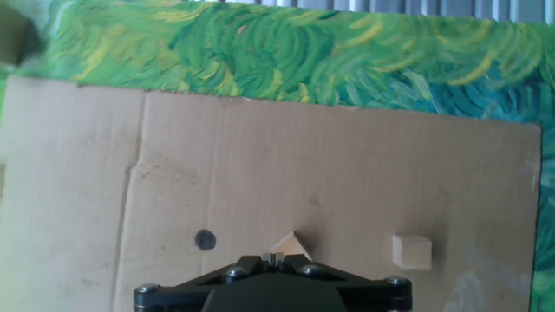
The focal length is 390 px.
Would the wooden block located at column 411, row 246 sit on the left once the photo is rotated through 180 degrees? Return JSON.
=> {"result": "yes"}
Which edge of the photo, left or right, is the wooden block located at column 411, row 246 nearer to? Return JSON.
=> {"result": "right"}
